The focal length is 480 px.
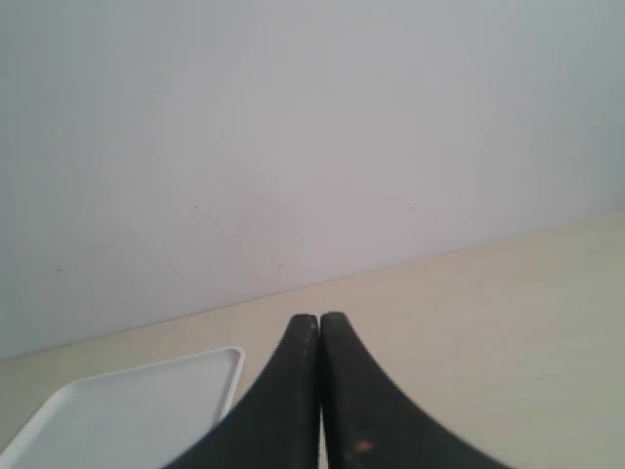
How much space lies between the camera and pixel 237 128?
2.160 ft

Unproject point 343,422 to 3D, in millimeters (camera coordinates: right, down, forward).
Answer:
(5, 31, 73)

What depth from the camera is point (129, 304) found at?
2.540 feet

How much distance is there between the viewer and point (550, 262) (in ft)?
2.020

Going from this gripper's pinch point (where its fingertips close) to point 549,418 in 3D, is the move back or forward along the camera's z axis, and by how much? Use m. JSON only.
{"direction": "forward", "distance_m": 0.260}

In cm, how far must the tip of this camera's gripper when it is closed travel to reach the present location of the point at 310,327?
1.7

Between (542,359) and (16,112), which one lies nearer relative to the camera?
(542,359)

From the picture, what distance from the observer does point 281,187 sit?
691 millimetres

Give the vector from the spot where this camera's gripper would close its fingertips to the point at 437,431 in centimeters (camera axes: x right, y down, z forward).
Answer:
(1.6, -0.3, -5.1)

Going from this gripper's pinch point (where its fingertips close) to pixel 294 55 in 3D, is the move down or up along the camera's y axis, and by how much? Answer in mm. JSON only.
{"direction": "up", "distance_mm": 240}

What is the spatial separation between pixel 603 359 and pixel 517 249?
0.264m

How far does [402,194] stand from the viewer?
690 mm

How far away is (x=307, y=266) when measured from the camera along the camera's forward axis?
2.433 ft

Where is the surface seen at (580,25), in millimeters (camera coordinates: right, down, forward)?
(329, -234, 592)

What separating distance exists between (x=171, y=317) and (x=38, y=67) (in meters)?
0.404

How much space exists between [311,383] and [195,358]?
57.1cm

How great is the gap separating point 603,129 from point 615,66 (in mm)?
80

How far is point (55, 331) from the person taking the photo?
79.8cm

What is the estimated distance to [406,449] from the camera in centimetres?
6.4

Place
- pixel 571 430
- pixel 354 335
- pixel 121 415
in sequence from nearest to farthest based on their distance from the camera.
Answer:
pixel 354 335, pixel 571 430, pixel 121 415

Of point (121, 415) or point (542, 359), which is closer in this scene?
point (542, 359)

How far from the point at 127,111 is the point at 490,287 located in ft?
1.718

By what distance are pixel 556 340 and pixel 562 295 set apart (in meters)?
0.089

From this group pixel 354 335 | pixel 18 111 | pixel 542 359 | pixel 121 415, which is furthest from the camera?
pixel 18 111

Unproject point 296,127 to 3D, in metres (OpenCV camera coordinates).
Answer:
(-0.020, -0.122, 0.655)

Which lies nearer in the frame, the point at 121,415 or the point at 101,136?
the point at 121,415

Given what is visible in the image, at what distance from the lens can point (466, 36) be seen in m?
0.601
